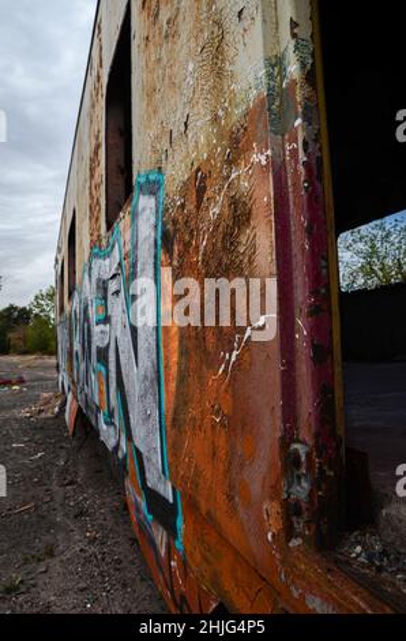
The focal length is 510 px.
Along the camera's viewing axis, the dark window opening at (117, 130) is 2.318 m out.
